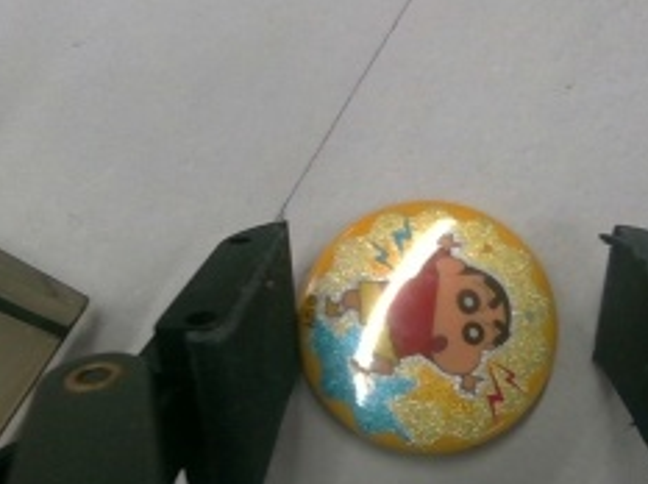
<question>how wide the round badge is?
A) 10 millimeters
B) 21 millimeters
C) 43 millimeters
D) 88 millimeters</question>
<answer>C</answer>
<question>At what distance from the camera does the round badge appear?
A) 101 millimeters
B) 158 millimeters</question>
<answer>A</answer>
